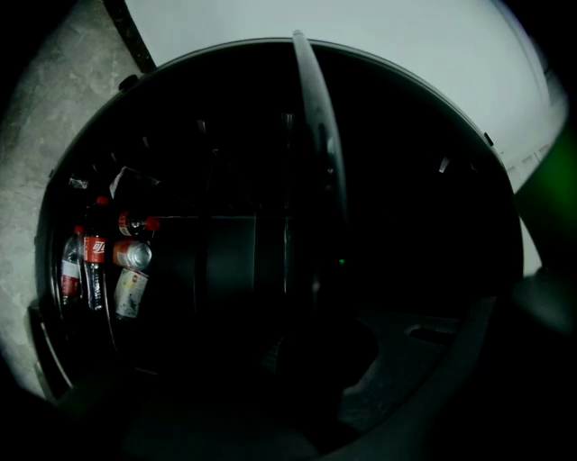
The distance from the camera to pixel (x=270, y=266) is 11.6 inches.
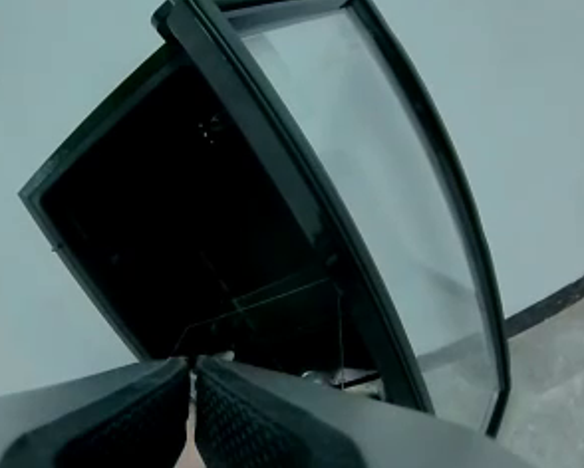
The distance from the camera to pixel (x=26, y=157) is 25.5 inches.
